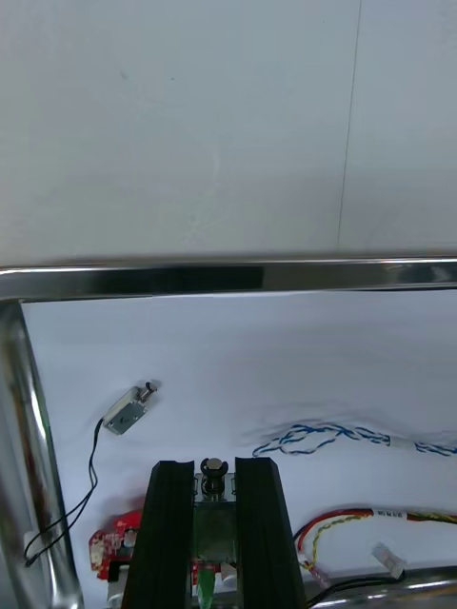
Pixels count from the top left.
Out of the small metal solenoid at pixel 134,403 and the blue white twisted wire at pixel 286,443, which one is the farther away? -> The blue white twisted wire
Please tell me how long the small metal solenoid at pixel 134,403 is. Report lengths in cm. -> About 2.8 cm
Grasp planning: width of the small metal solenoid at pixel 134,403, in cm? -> About 1.3 cm
